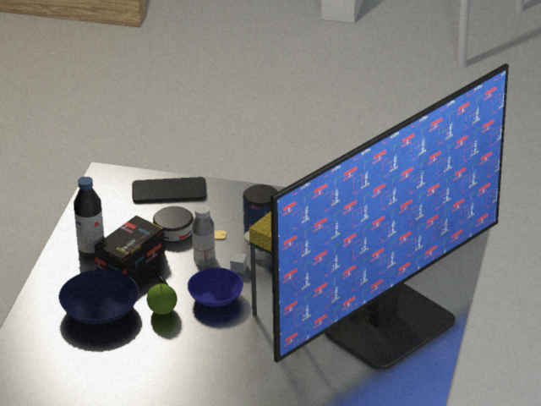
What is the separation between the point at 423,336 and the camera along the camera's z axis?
363.7 cm

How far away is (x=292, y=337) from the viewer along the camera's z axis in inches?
135.91

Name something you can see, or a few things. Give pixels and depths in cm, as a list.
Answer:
- box (131,247): 378.7 cm
- block (238,262): 380.4 cm

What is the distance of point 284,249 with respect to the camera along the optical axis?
3317mm

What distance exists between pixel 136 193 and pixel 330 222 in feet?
2.502

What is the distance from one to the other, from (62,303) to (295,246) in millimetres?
594

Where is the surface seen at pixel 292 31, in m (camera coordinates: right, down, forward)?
(0.069, -0.528, 5.840)

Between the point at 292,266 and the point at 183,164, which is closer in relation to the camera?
the point at 292,266

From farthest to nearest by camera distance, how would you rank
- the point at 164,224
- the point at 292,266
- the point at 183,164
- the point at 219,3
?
the point at 219,3 > the point at 183,164 > the point at 164,224 > the point at 292,266

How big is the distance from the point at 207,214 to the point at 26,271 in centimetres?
124.3

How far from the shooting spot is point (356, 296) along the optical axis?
11.615ft

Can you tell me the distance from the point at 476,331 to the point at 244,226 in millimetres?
1011

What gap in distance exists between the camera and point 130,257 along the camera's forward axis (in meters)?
3.780

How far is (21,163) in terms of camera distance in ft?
17.370

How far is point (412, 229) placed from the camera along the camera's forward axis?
3.576 meters

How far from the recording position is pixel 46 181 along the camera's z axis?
5.224 metres

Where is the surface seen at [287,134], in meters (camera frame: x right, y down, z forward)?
(0.049, -0.194, 5.387)

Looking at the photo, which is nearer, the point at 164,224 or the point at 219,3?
the point at 164,224
